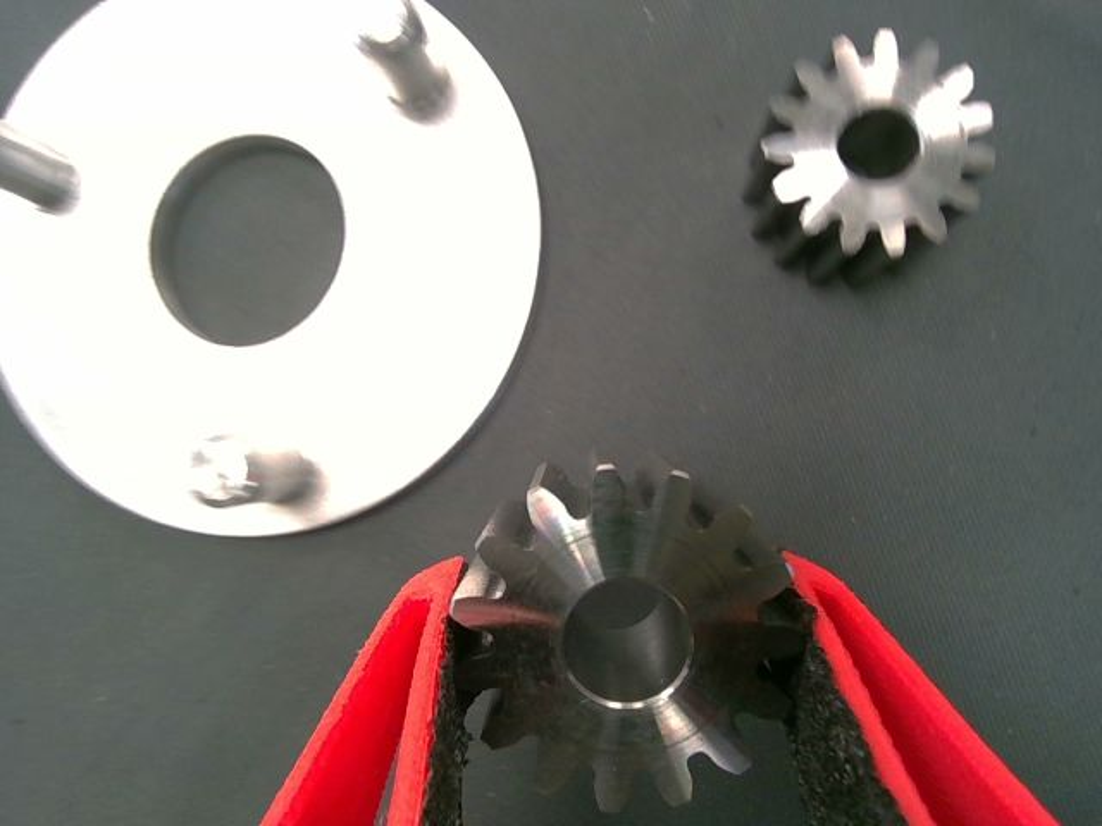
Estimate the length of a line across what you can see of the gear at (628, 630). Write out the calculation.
Real span ≈ 3.7 cm
Endpoints: (537, 780), (701, 513)
Span in the image = √((701 - 537)² + (780 - 513)²) = 313 px
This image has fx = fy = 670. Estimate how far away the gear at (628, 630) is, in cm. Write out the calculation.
Depth = focal length × real span / span in the image = 670 × 3.7 / 313 = 7.9 cm
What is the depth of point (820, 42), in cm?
15.1
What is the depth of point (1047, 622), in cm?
14.2
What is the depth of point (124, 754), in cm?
15.6
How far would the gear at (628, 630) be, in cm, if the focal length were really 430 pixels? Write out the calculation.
Depth = focal length × real span / span in the image = 430 × 3.7 / 313 = 5.1 cm
